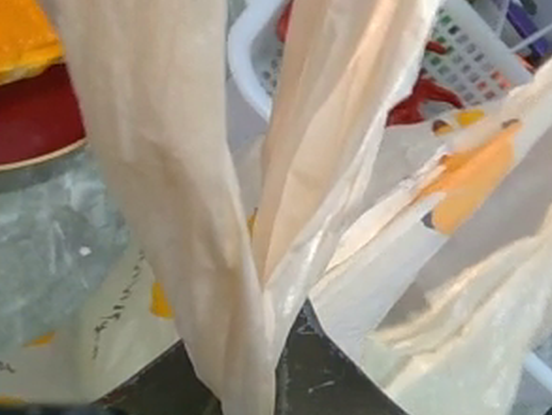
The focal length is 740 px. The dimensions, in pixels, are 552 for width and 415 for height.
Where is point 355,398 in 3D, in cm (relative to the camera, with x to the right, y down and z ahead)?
(0.9, 2.2, 8.3)

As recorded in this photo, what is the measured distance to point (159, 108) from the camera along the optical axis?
0.087 metres

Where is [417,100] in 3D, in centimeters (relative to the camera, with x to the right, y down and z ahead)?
(11.0, -8.3, 56.9)

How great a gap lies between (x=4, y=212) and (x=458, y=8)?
1.232 ft

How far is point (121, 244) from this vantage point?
0.415m

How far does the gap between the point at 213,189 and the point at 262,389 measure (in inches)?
0.96

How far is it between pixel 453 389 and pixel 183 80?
7.74 inches

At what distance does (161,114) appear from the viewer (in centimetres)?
8.7

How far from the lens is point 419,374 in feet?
0.815

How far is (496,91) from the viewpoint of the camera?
1.972 ft

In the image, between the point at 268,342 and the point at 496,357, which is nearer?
the point at 268,342

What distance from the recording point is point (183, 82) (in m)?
0.087

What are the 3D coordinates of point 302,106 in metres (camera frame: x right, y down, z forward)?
(0.004, -0.014, 0.099)

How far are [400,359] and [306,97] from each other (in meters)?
0.168

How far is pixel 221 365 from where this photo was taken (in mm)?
91

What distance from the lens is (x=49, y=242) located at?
0.388 meters

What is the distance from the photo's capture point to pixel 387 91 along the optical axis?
0.319 feet

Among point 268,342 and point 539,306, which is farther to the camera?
point 539,306

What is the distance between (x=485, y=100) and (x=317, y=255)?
1.776ft

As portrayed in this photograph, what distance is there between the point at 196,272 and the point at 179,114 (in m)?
0.020
